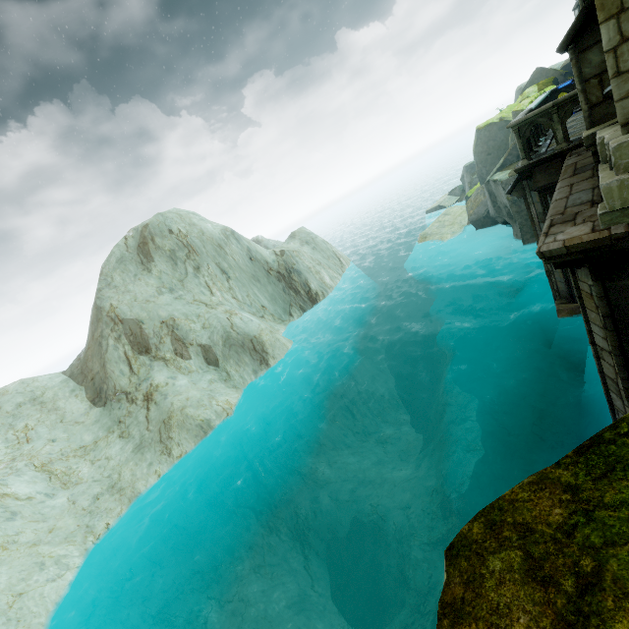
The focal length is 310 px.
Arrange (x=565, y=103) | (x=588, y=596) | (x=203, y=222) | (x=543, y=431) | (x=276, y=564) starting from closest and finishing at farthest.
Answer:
(x=588, y=596)
(x=565, y=103)
(x=543, y=431)
(x=276, y=564)
(x=203, y=222)

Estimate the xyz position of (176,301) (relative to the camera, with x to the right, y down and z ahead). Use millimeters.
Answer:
(-10208, -981, 23250)

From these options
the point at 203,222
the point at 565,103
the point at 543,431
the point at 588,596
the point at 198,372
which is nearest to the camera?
the point at 588,596

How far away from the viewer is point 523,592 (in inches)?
91.0

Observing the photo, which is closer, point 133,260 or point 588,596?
point 588,596

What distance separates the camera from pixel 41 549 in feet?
42.9

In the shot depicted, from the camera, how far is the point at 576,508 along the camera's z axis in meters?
2.49

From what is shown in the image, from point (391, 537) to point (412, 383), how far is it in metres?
14.3

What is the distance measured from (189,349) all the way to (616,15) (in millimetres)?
21891

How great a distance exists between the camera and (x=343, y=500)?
16.0m

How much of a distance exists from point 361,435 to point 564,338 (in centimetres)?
1304

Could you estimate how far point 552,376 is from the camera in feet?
46.4

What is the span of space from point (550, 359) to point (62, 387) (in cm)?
2875

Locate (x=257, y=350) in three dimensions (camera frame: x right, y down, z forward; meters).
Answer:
(-3.97, 2.48, 21.70)

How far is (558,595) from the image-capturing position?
2.15 metres

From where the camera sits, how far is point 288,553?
15.2m

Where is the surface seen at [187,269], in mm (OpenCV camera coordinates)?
(-10225, -3592, 25266)

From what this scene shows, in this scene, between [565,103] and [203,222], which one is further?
[203,222]

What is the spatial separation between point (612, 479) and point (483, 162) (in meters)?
29.7

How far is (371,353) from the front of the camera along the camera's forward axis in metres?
27.7

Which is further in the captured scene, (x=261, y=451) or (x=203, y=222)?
(x=203, y=222)

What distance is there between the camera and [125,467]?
54.0 ft

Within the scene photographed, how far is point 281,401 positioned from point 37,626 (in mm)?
12756
